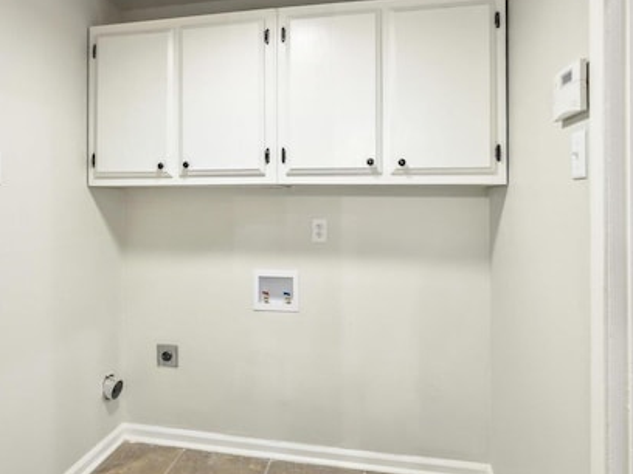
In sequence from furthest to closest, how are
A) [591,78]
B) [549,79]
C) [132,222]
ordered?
[132,222], [549,79], [591,78]

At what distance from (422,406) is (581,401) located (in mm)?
1053

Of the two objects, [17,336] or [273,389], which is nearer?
[17,336]

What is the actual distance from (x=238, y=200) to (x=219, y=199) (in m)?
0.10

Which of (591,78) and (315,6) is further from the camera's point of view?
(315,6)

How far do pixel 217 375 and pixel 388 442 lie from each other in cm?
92

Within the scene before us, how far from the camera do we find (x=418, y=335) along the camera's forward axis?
2204 millimetres

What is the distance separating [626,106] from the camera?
3.58 ft

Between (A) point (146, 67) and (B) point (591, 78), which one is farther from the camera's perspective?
(A) point (146, 67)

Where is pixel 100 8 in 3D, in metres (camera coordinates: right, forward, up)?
(-1.09, 2.21, 1.14)

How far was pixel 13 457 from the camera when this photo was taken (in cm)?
158

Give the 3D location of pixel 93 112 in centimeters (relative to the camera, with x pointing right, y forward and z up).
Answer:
(-106, 208, 59)

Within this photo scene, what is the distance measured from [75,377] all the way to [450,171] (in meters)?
1.90

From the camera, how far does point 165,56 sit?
204cm

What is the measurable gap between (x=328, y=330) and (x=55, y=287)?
4.19 ft

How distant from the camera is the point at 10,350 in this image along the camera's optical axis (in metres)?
1.58

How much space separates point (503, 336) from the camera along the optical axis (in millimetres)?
1959

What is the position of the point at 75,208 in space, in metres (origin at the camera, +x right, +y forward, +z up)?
(-1.11, 1.98, 0.13)

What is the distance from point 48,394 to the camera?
178 cm

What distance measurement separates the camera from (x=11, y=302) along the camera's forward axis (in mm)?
1592

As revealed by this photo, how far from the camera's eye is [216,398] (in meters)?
2.30

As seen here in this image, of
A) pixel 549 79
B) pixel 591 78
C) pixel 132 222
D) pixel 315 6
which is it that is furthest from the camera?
pixel 132 222

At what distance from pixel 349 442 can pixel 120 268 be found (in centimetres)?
150
